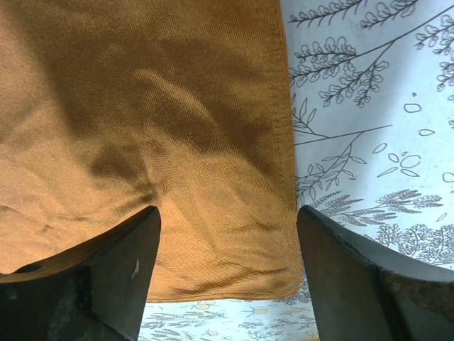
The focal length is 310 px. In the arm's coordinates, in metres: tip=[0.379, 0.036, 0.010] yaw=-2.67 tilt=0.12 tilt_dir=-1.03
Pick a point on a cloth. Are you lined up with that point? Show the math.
Cloth: at (108, 103)
Where the gripper would land: (228, 205)
Error right in the picture ≈ -0.044 m
Error up in the picture ≈ 0.057 m
Picture right, in the arm's axes = (cos(yaw), sin(yaw)) = (cos(-2.67), sin(-2.67)) = (-0.891, -0.454)
Picture up, in the arm's axes = (-sin(yaw), cos(yaw)) = (0.454, -0.891)
Move = error right · picture right + error up · picture up = -0.044 · (-0.891, -0.454) + 0.057 · (0.454, -0.891) = (0.065, -0.031) m
New position = tip + move = (0.379, 0.036) + (0.065, -0.031) = (0.444, 0.005) m
Distance to move = √(0.065² + (-0.031)²) = 0.072 m
Lined up (within 0.02 m)? 0.072 ≥ 0.02, so no
